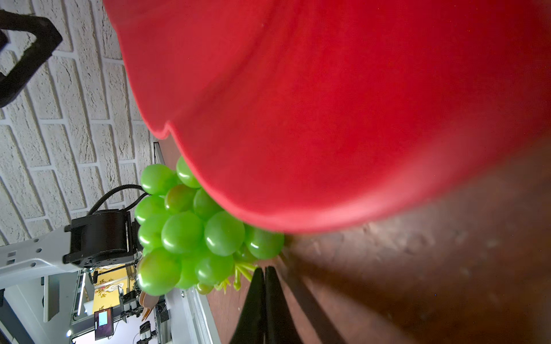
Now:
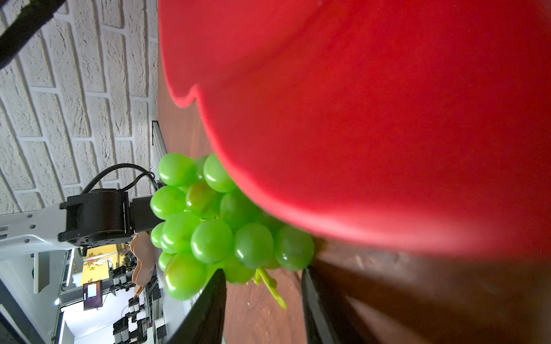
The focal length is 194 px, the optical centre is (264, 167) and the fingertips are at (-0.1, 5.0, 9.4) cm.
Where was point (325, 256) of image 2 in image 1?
[292, 247]
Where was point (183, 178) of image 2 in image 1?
[164, 186]
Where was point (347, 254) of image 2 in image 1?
[307, 243]
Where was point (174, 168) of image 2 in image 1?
[155, 178]
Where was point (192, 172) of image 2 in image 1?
[173, 180]
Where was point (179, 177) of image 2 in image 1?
[160, 185]
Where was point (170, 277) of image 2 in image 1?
[142, 273]
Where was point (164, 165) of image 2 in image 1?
[146, 175]
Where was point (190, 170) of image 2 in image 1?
[170, 178]
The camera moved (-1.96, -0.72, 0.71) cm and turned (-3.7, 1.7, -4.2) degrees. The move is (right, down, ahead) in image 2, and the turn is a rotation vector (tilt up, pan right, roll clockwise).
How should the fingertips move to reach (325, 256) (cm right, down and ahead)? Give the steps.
Same point in image 1: (292, 247)
Lens distortion: small
With the camera's turn undone = (292, 247) rotated by (3.7, -1.7, 4.2) degrees = (280, 234)
Shift in x = 280 - 325 = -45 px
Pixels from centre = 280 - 264 = 16 px
Depth = (focal length * move right - pixels from centre * move ahead) / shift = (194 * (-1.96) - 16 * 0.71) / (-45) = (-380.24 - 11.36) / (-45) = -391.6 / (-45) = 8.7 cm
Right of the camera ≈ 2.7 cm
Down from the camera ≈ 3.8 cm
Offset = (right, down, depth) - fingertips = (2.7, 3.8, 8.7) - (-0.1, 5.0, 9.4) = (2.8, -1.2, -0.7) cm
Is that point where the fingertips would close? maybe
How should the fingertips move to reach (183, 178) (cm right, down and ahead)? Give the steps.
Same point in image 1: (164, 186)
Lens distortion: small
With the camera's turn undone = (164, 186) rotated by (3.7, -1.7, 4.2) degrees = (156, 166)
Shift in x = 156 - 183 = -27 px
Pixels from centre = 156 - 264 = -108 px
Depth = (focal length * move right - pixels from centre * move ahead) / shift = (194 * (-1.96) - (-108) * 0.71) / (-27) = (-380.24 - (-76.68)) / (-27) = -303.56 / (-27) = 11.2 cm
Right of the camera = (x - centre x) * depth / focal length = (183 - 264) * 11.2 / 194 = -4.7 cm
Down from the camera = (y - centre y) * depth / focal length = (178 - 167) * 11.2 / 194 = 0.6 cm
Offset = (right, down, depth) - fingertips = (-4.7, 0.6, 11.2) - (-0.1, 5.0, 9.4) = (-4.6, -4.4, 1.8) cm
Is that point where the fingertips would close? no
